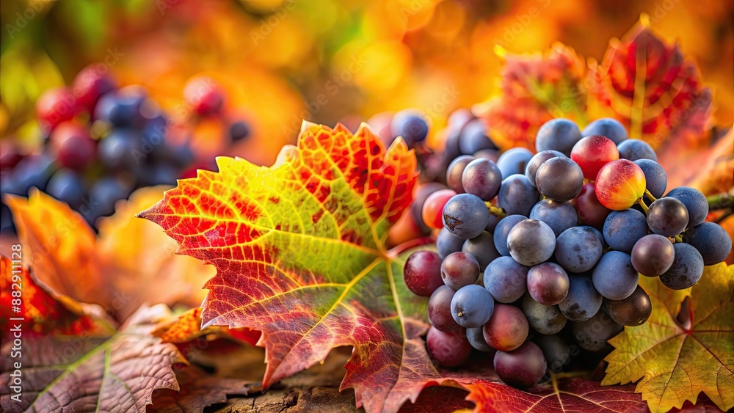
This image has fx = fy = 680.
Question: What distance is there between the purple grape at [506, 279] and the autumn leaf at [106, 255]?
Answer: 8.3 in

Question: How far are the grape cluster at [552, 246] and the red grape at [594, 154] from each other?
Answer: 1.5 in

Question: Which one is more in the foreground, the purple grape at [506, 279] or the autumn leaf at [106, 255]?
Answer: The purple grape

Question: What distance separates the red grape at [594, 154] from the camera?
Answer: 9.2 in

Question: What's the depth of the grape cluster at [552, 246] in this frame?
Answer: 8.7 in

